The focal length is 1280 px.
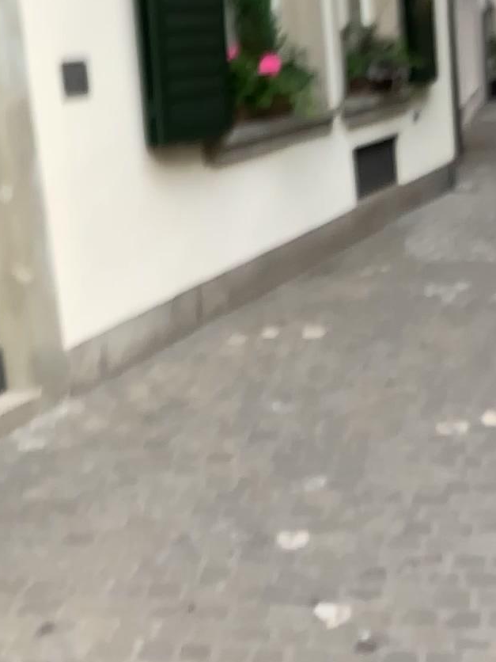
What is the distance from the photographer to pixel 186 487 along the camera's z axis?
407 cm

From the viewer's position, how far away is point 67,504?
399 cm

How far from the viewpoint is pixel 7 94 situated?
4.70m

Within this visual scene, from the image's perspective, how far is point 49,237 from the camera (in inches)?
196

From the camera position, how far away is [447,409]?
183 inches

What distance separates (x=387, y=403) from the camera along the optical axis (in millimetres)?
4762

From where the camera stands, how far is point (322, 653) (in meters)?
2.98
